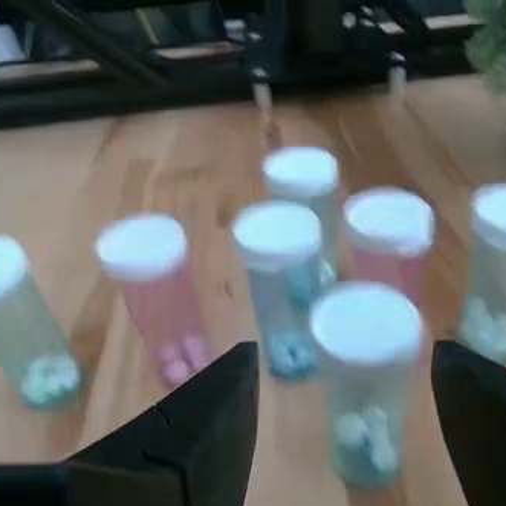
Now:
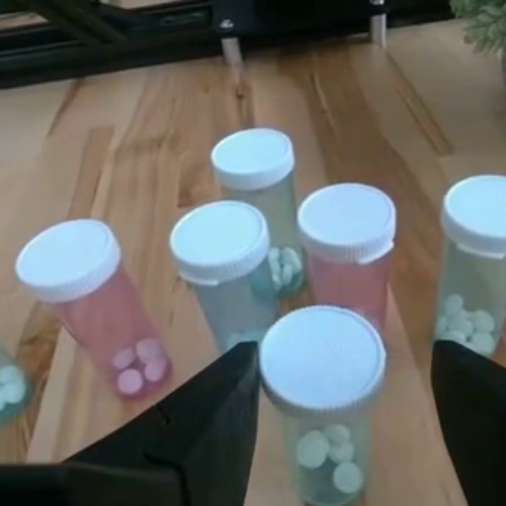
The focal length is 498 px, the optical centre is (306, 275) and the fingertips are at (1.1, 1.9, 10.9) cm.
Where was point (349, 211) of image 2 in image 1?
[391, 212]
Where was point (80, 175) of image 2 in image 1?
[123, 199]
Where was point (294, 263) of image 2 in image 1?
[328, 273]
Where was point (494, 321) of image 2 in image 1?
out of view
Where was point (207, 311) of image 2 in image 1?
[258, 303]
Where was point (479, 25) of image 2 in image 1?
[494, 73]
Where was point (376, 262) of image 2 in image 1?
[415, 256]
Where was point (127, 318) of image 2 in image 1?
[182, 312]
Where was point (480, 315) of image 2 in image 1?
[502, 317]
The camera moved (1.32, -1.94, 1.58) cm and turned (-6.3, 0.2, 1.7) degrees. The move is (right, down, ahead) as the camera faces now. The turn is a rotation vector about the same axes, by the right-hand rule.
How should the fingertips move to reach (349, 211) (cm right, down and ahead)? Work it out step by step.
In image 1: (391, 212)
Lens distortion: small
Without the rotation = (391, 212) rotated by (6.3, -0.2, -1.7) degrees = (388, 153)
Disparity in y = 153 - 211 = -58 px
Pixels from centre = 153 - 275 = -122 px
Depth = (focal length * move down - pixels from centre * move ahead) / disparity = (498 * (-1.94) - (-122) * 1.58) / (-58) = (-966.12 - (-192.76)) / (-58) = -773.36 / (-58) = 13.3 cm
Right of the camera = (x - centre x) * depth / focal length = (349 - 306) * 13.3 / 498 = 1.1 cm
Down from the camera = (y - centre y) * depth / focal length = (211 - 275) * 13.3 / 498 = -1.7 cm
From the fingertips = (right, down, depth) - fingertips = (1.1, -1.7, 13.3) - (1.1, 1.9, 10.9) = (0.0, -3.6, 2.4) cm
Between the fingers? no
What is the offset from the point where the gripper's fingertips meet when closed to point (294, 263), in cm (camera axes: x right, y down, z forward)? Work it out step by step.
In image 1: (328, 273)
Lens distortion: small
Without the rotation = (328, 273) rotated by (6.3, -0.2, -1.7) degrees = (326, 217)
Disparity in y = 217 - 263 = -46 px
Pixels from centre = 217 - 275 = -58 px
Depth = (focal length * move down - pixels from centre * move ahead) / disparity = (498 * (-1.94) - (-58) * 1.58) / (-46) = (-966.12 - (-91.64)) / (-46) = -874.48 / (-46) = 19.0 cm
Right of the camera = (x - centre x) * depth / focal length = (294 - 306) * 19.0 / 498 = -0.5 cm
Down from the camera = (y - centre y) * depth / focal length = (263 - 275) * 19.0 / 498 = -0.5 cm
From the fingertips = (right, down, depth) - fingertips = (-0.5, -0.5, 19.0) - (1.1, 1.9, 10.9) = (-1.6, -2.4, 8.1) cm
Between the fingers? no
